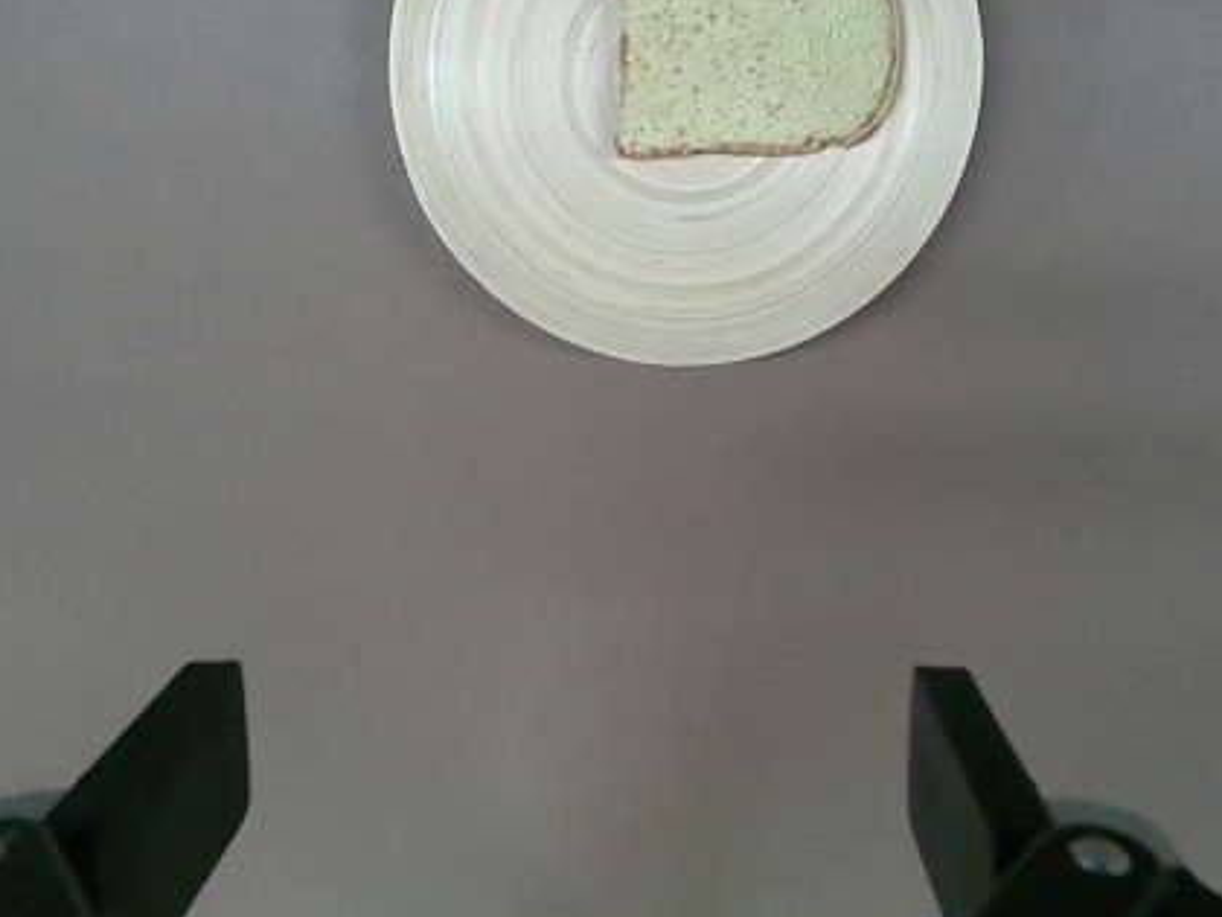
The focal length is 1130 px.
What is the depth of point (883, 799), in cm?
67.1
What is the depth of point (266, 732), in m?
0.684
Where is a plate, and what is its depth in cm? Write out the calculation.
Position in the image: (670, 263)
Edge pixels: (391, 65), (981, 65)
Apparent size = 981 − 391 = 590 px
Actual size ≈ 29.9 cm
Depth = focal length × actual size / apparent size = 1130 × 29.9 / 590 = 57.3 cm
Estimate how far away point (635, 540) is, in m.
0.654
